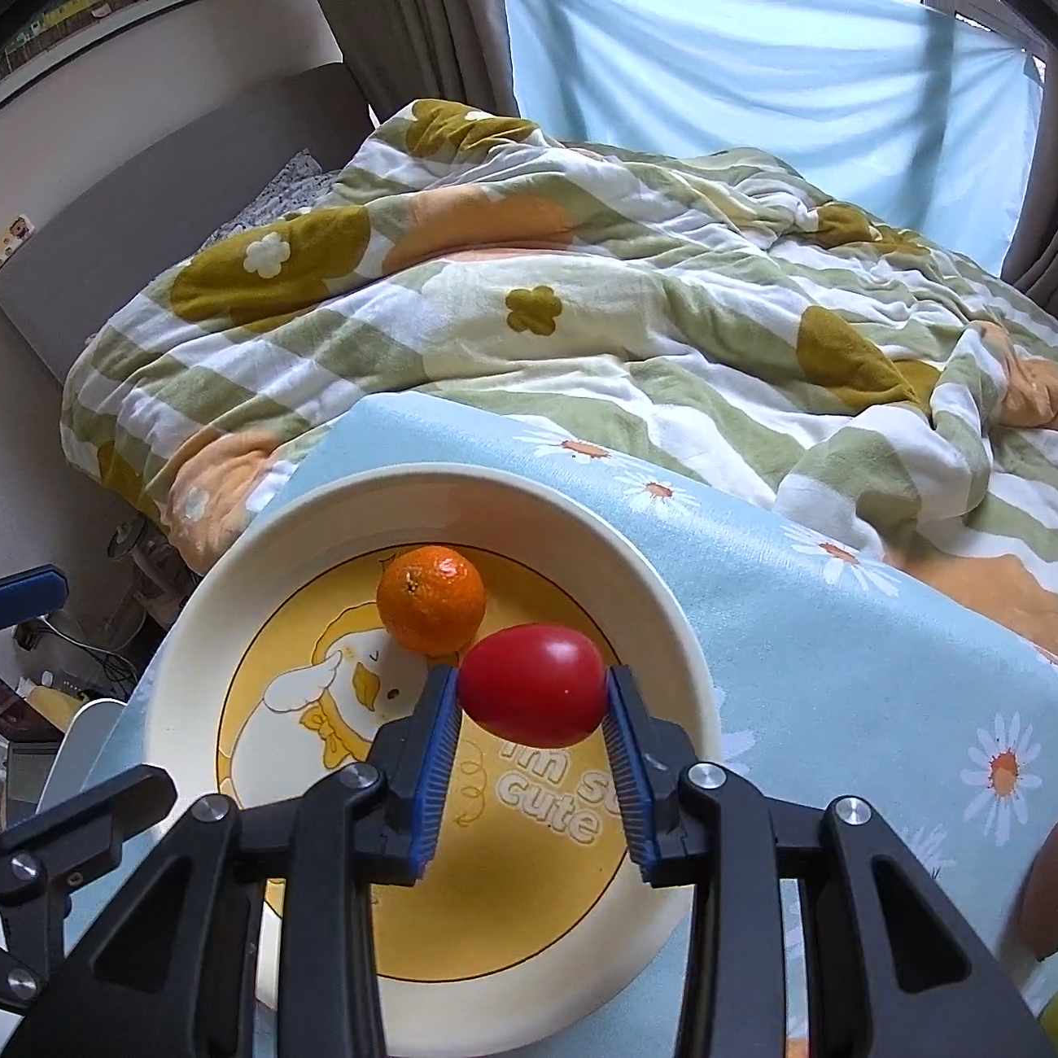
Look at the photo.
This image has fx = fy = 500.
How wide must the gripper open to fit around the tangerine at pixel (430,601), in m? Around 0.037 m.
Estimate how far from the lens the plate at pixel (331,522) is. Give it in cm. Around 18.6 cm.
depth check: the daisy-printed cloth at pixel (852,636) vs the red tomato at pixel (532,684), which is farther The daisy-printed cloth.
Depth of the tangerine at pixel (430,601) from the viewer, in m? Around 0.155 m.
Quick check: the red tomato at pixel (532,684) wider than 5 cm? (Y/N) N.
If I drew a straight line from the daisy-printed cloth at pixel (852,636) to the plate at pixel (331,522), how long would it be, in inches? Around 8.1 in.
